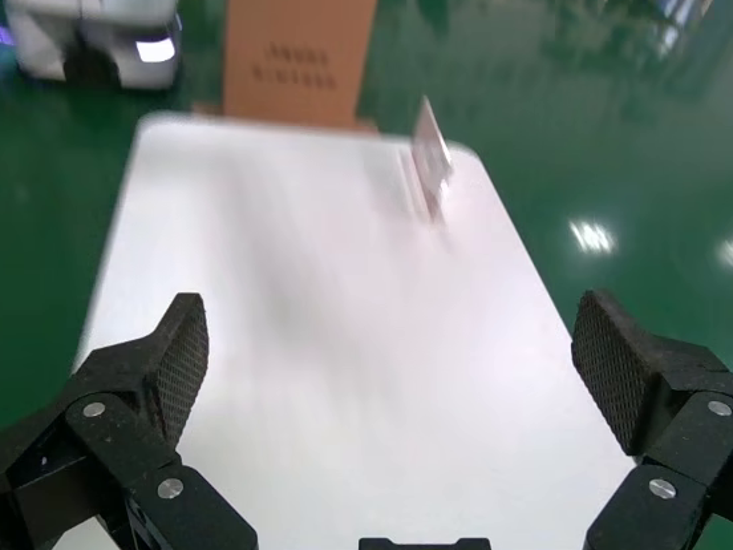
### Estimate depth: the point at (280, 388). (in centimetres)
The depth is 57.7 centimetres.

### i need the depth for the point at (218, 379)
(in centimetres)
Its depth is about 57.2 centimetres.

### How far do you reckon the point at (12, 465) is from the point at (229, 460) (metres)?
roughly 0.459 metres

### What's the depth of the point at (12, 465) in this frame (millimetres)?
Estimated at 88 millimetres.

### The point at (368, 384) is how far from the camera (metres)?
0.594 metres from the camera.

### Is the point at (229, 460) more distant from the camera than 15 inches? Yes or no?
yes

